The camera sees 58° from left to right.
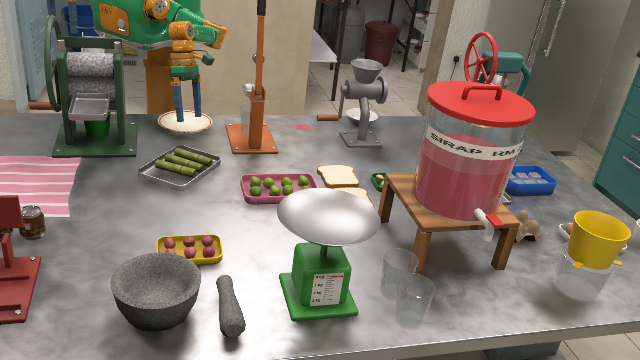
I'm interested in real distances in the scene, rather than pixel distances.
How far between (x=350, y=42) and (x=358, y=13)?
25.2 centimetres

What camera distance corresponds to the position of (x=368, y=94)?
6.057 feet

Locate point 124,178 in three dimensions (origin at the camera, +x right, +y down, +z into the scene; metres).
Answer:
(-0.515, -0.004, 1.527)

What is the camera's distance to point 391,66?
5246 millimetres

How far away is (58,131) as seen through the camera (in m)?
1.715

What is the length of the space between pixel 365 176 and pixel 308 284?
24.92 inches

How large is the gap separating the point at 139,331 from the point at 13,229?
0.444 m

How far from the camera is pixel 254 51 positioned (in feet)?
11.814

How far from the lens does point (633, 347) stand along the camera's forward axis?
2345 mm

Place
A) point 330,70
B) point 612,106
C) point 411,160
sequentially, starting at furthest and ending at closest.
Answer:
point 330,70 → point 612,106 → point 411,160

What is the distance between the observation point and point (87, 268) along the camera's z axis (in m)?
1.200

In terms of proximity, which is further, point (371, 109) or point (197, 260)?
point (371, 109)

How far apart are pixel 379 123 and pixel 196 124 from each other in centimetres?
63.7

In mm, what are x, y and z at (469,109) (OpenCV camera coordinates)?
(302, -142, 1169)

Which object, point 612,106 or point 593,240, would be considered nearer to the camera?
point 593,240

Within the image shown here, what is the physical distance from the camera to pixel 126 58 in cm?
461.3

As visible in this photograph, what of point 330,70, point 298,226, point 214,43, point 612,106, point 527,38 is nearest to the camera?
point 298,226

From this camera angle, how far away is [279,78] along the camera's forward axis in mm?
3758

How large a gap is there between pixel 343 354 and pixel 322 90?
140.56 inches

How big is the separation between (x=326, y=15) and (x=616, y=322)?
14.622 feet

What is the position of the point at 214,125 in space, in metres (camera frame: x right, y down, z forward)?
(-0.342, -0.177, 1.878)

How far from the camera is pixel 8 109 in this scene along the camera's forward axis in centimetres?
350.7

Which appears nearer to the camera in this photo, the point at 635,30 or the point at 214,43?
the point at 214,43
